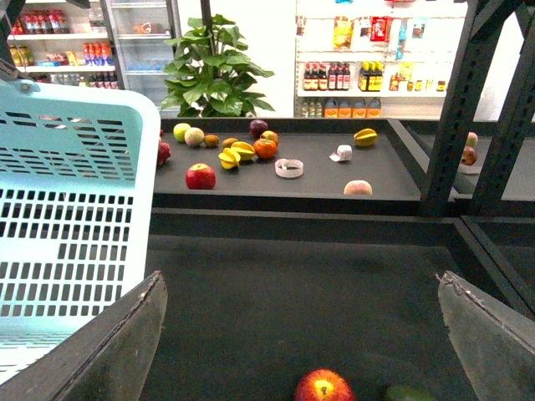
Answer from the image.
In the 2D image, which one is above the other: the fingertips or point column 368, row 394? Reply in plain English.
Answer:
In the 2D image, the fingertips are above point column 368, row 394.
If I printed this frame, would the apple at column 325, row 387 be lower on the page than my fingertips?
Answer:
Yes.
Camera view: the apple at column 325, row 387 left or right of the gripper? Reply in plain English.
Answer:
For alignment with the apple at column 325, row 387, the direction of travel is right.
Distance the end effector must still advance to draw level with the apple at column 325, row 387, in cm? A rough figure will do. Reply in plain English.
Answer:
The forward distance from the fingertips along the tool axis to the apple at column 325, row 387 is 18 cm.
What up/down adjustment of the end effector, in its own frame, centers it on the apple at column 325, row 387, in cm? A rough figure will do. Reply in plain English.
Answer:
The up/down offset of the apple at column 325, row 387 from the tool axis, in the tool frame, is 36 cm down.
